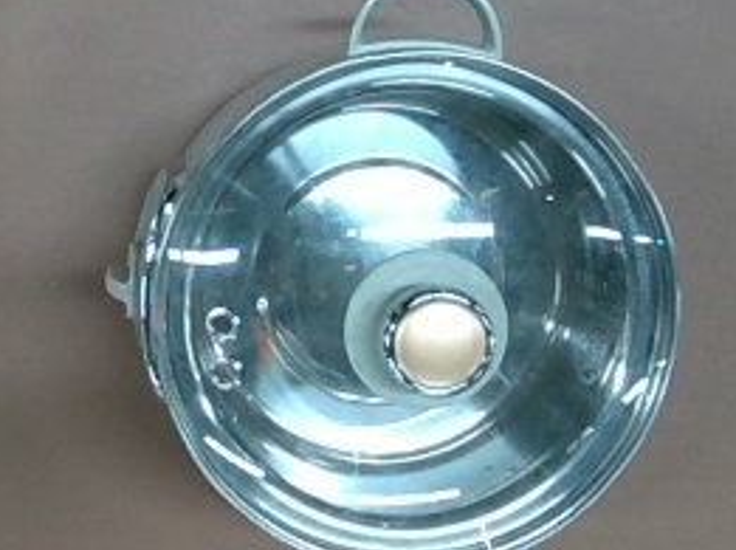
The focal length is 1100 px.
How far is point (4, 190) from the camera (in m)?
0.617
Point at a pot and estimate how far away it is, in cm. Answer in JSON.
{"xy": [393, 289], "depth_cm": 45.6}
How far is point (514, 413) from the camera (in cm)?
54.9
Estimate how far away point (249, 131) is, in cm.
50.0
